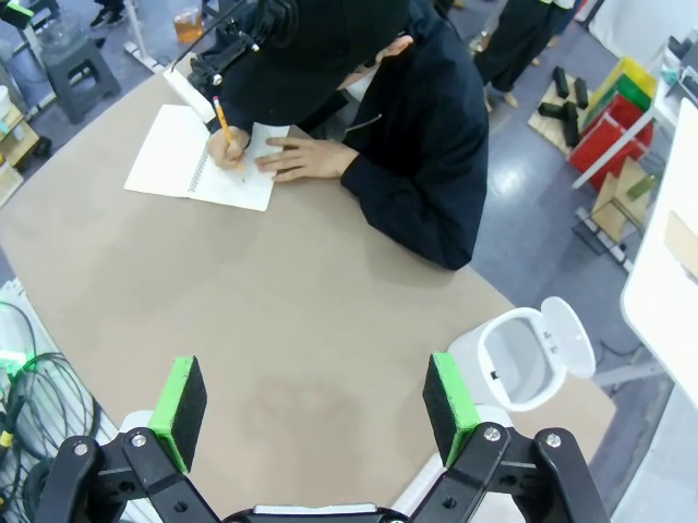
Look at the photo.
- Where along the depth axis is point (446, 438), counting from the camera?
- 11.0 centimeters
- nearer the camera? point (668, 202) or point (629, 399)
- point (668, 202)
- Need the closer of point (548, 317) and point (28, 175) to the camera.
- point (548, 317)
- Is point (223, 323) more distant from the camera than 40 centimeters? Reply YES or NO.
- YES
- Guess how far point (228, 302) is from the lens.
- 60.1 centimeters
